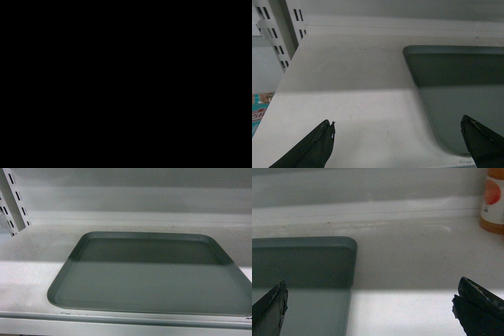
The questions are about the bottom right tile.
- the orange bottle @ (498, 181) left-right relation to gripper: right
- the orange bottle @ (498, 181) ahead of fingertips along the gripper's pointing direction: 26 cm
